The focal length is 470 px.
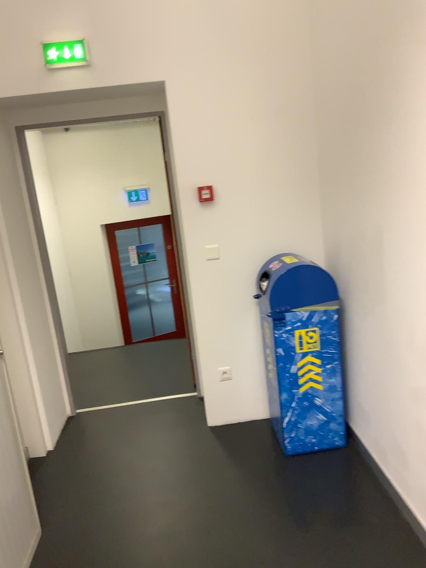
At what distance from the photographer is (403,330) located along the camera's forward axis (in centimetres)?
193

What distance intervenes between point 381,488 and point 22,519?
5.53 feet

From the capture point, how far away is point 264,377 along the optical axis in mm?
3035

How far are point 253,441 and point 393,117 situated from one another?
76.9 inches

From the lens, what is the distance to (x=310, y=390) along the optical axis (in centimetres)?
257

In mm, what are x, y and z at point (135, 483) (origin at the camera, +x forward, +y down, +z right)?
(2553, 1115, -415)

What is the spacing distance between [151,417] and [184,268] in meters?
1.11

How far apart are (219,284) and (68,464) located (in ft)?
4.56

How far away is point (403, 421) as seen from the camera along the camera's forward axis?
203cm

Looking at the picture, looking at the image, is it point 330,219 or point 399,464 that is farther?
point 330,219

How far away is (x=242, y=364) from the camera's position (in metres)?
2.98

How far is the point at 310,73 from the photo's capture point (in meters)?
2.62

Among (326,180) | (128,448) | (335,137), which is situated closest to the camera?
(335,137)

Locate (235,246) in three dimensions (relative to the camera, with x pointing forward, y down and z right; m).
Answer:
(2.83, -0.19, 0.14)

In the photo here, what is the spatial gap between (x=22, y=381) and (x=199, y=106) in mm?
1776

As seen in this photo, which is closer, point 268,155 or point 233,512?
point 233,512

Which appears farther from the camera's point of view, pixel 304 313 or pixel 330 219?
pixel 330 219

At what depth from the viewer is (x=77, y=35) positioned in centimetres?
251

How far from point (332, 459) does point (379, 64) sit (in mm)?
2000

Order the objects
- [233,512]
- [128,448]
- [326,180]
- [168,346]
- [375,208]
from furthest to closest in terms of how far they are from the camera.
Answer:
[168,346] → [128,448] → [326,180] → [233,512] → [375,208]

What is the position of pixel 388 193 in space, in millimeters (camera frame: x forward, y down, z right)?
(1926, -346, 720)

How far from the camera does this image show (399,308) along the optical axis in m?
1.95

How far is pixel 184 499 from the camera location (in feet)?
7.86
